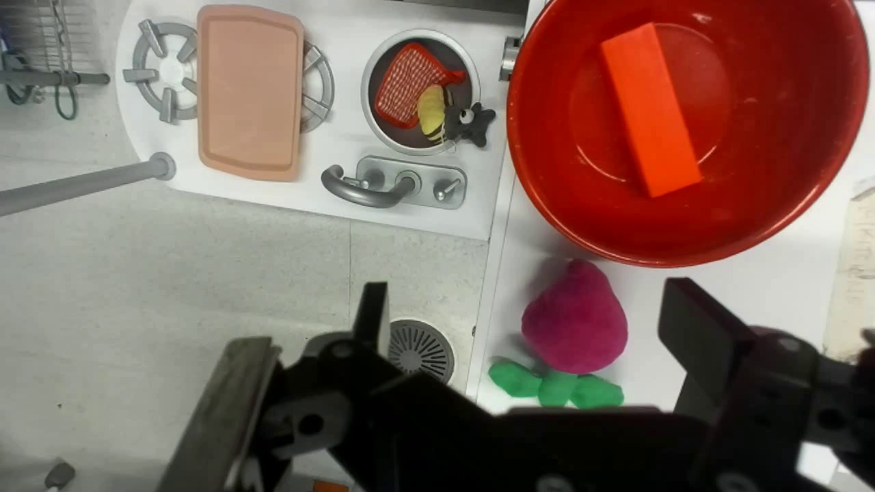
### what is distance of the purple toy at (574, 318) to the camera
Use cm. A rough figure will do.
The purple toy at (574, 318) has a depth from the camera of 29 centimetres.

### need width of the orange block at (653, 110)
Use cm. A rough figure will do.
A grasp on the orange block at (653, 110) requires a jaw opening of about 3 centimetres.

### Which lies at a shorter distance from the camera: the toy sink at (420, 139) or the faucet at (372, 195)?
Between the toy sink at (420, 139) and the faucet at (372, 195), the one more in the foreground is the faucet.

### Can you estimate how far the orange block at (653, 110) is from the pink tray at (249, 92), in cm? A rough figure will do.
The Euclidean distance from the pink tray at (249, 92) to the orange block at (653, 110) measures 58 centimetres.

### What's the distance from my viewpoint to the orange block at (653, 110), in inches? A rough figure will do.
From the lens, the orange block at (653, 110) is about 11 inches away.

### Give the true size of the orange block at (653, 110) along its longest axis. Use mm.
Judging from the image, the orange block at (653, 110) is about 89 millimetres long.

